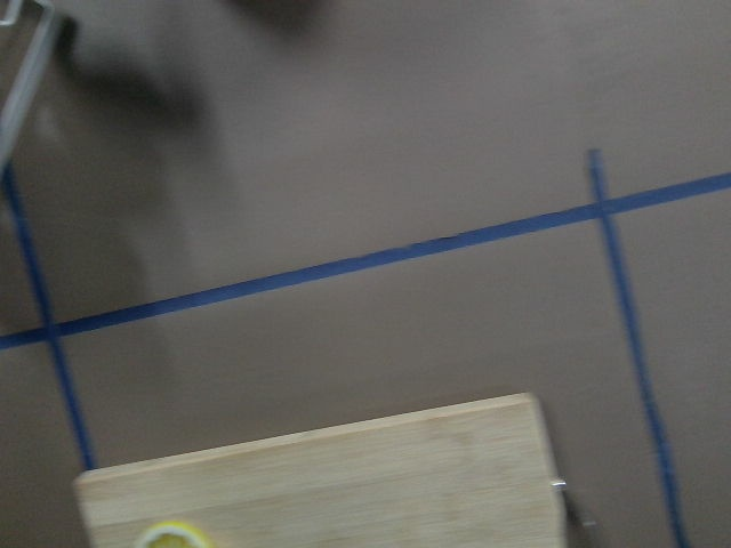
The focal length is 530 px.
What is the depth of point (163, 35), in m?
0.36
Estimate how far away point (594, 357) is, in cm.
35.4
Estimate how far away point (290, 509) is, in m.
0.36
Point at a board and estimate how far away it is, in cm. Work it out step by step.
Position in the image: (450, 476)
Edge pixels: (93, 470), (553, 470)
Span in the image = 553 - 93 = 460 px
Real span ≈ 32.1 cm
Depth = focal length * real span / span in the image = 530 * 32.1 / 460 = 37.0 cm
